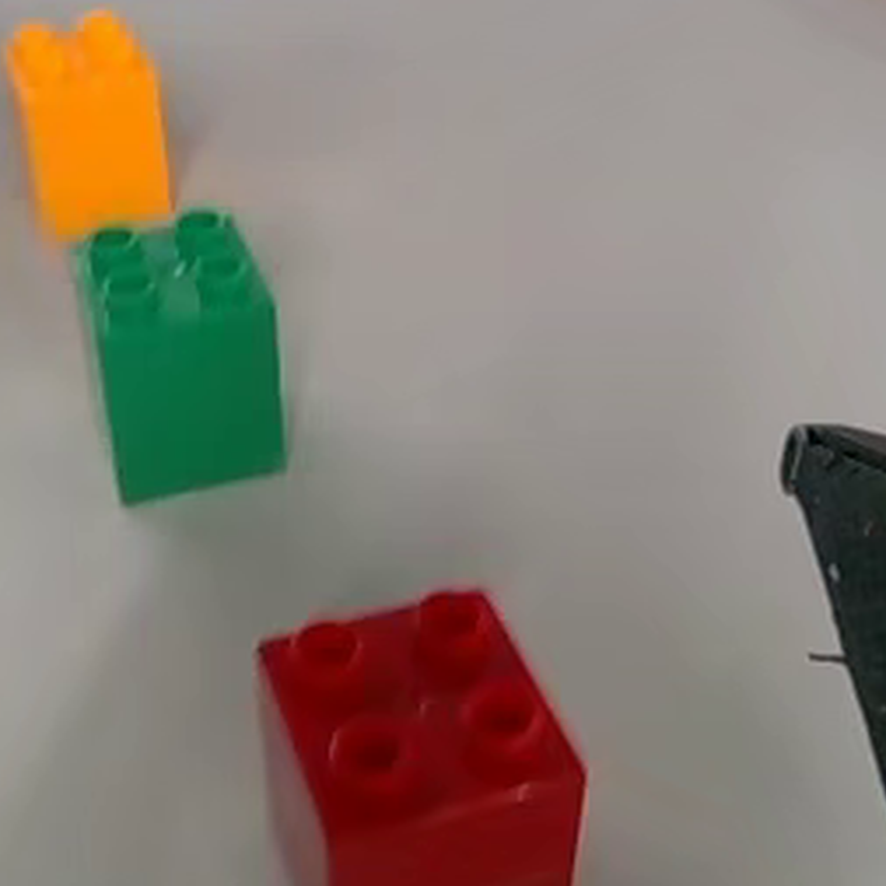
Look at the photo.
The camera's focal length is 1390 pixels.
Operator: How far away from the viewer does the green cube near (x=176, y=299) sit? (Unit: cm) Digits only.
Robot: 23.4
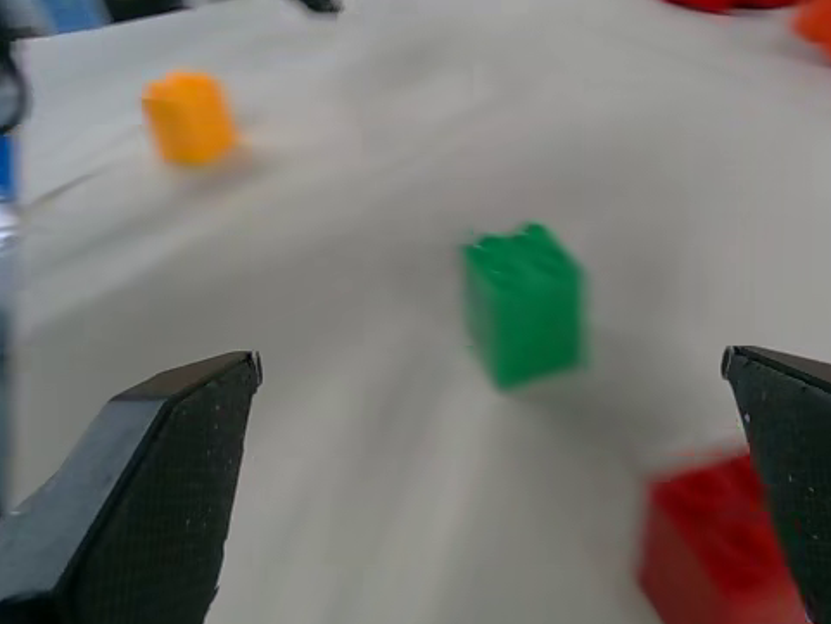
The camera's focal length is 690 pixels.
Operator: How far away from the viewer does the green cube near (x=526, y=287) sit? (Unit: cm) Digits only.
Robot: 20.2
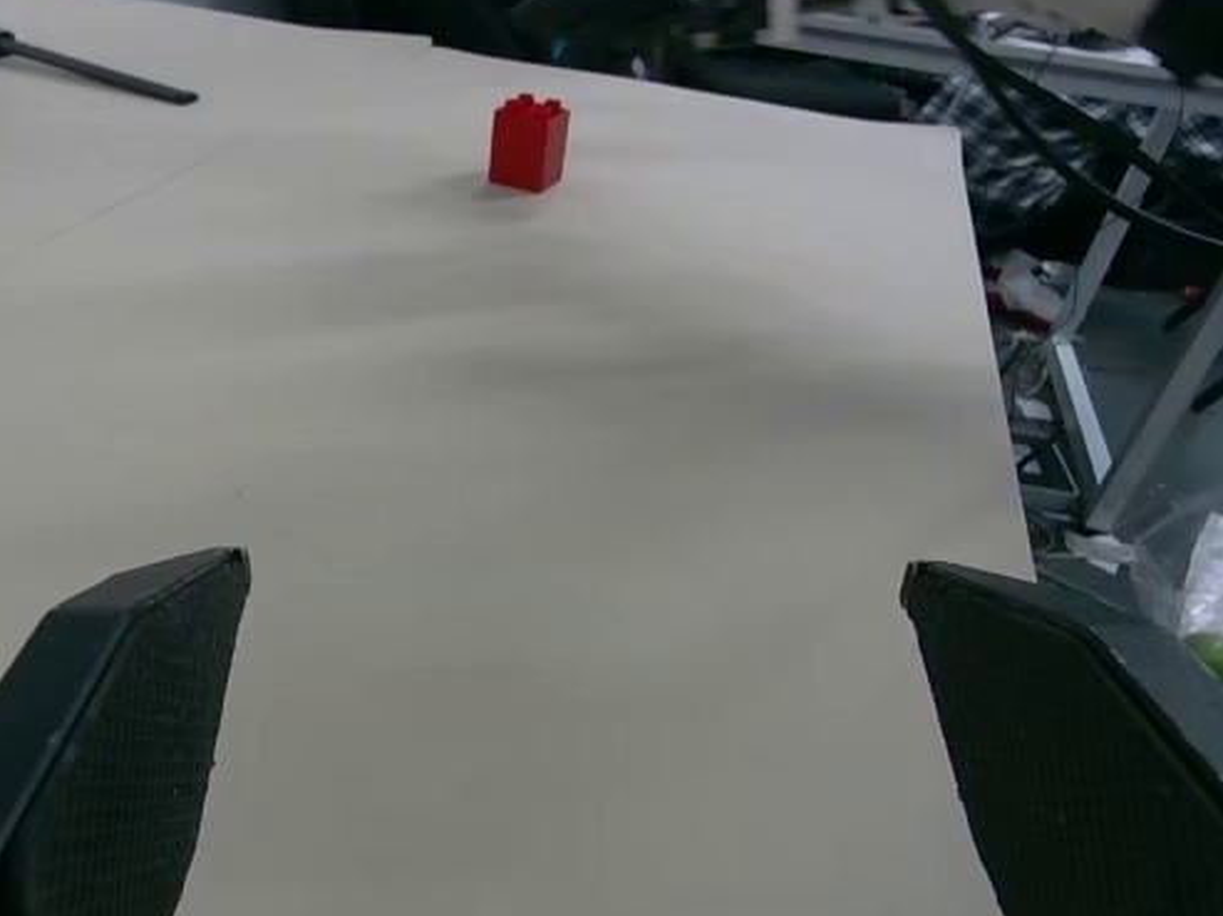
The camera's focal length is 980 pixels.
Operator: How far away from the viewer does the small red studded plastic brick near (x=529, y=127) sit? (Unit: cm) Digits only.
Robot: 48.9
